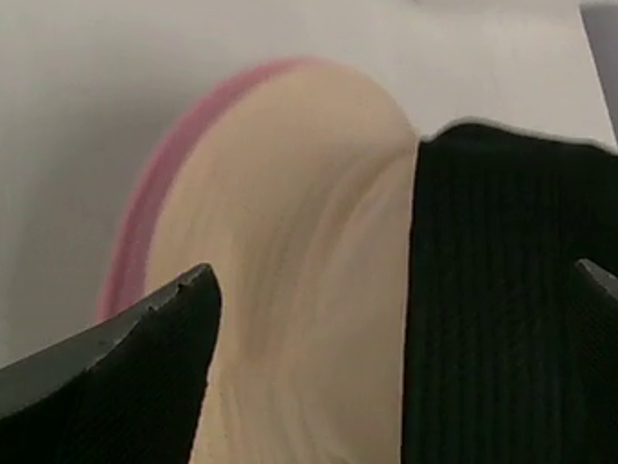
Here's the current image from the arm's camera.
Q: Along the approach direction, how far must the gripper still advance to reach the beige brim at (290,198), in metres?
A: 0.112m
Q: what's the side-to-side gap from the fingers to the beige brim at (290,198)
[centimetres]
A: Left: 4.4cm
